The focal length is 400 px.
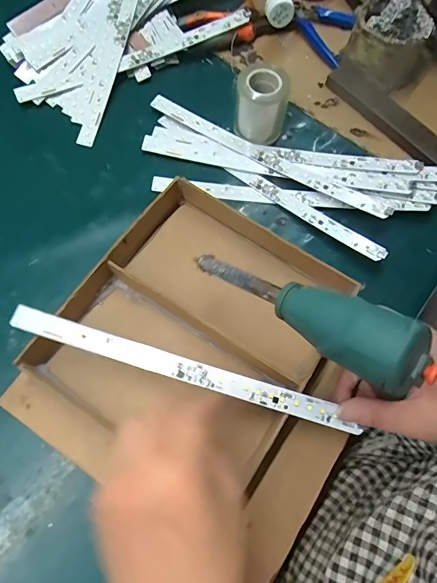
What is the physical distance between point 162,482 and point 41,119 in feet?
1.387

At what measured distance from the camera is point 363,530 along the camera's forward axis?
264mm

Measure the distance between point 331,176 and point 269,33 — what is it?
229mm

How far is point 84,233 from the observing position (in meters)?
0.396

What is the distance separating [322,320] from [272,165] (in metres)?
0.233

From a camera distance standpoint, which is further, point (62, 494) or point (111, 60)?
point (111, 60)

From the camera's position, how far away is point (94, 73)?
0.461m

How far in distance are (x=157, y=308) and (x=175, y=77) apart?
292 mm

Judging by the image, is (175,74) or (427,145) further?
(175,74)

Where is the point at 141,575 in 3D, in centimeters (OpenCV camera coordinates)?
(-3.7, 13.4, 18.9)

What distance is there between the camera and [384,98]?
44.8 cm

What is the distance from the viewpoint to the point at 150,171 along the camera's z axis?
429mm

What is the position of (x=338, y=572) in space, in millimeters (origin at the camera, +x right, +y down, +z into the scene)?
(78, 183, 261)

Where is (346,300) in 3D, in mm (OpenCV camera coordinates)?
(80, 5, 249)

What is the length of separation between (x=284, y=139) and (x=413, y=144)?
138 mm

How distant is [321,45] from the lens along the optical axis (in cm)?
48.4

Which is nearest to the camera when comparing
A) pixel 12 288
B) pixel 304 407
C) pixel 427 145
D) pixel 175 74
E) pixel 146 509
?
pixel 146 509

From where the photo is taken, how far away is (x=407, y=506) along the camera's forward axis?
0.253 m

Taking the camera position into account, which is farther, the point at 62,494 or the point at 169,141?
the point at 169,141

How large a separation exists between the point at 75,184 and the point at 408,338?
0.354 metres

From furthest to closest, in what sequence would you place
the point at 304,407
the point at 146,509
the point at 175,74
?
the point at 175,74, the point at 304,407, the point at 146,509

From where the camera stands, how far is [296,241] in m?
0.407

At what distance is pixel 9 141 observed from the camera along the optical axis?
0.438 metres
